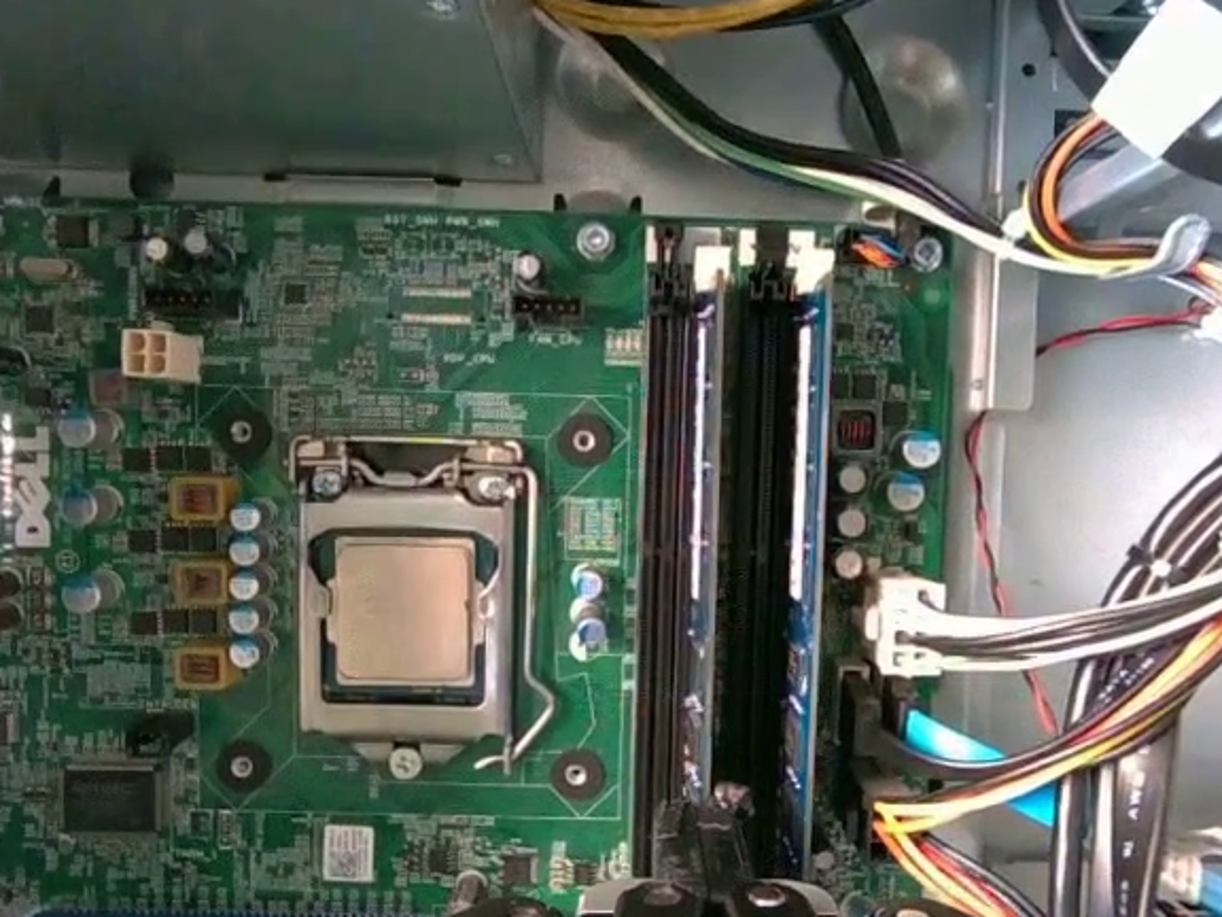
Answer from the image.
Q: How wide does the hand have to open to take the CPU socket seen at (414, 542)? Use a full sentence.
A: For the CPU socket seen at (414, 542), the width is 0.050 m.
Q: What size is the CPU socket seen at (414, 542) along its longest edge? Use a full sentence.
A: The length of the CPU socket seen at (414, 542) is about 0.071 m.
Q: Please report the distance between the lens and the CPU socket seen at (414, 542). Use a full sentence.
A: The CPU socket seen at (414, 542) lies at roughly 0.181 m from the camera.
